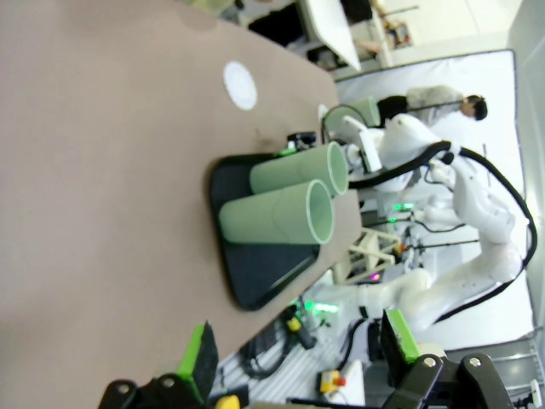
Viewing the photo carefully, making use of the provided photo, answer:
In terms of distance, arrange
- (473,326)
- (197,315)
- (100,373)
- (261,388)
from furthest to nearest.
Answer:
1. (473,326)
2. (261,388)
3. (197,315)
4. (100,373)

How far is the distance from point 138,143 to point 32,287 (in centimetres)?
21.6

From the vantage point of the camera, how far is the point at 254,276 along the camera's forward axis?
1.756ft

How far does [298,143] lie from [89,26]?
1.339 ft

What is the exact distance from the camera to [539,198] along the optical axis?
3076 millimetres

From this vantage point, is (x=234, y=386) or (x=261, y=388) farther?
(x=261, y=388)

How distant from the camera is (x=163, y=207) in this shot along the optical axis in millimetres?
391

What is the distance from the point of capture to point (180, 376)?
93 mm

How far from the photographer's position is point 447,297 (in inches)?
30.91

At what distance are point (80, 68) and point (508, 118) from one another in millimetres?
3447

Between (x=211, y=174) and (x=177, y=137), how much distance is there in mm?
78

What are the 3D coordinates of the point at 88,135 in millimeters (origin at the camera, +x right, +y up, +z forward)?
(-210, 84, 302)

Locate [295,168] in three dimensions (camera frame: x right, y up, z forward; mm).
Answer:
(36, 68, 504)

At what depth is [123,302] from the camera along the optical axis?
1.054 feet

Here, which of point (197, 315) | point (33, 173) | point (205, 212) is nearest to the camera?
point (33, 173)

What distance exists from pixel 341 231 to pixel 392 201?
1.924 m

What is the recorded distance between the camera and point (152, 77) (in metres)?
0.386

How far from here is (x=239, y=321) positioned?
0.489 meters

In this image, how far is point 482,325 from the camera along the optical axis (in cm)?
279.1

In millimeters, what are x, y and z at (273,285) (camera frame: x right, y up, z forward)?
(0, -144, 585)

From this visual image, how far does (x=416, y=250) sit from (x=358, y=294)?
6.439 feet

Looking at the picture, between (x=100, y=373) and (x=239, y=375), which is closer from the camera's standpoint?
(x=100, y=373)

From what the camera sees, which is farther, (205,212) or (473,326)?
(473,326)
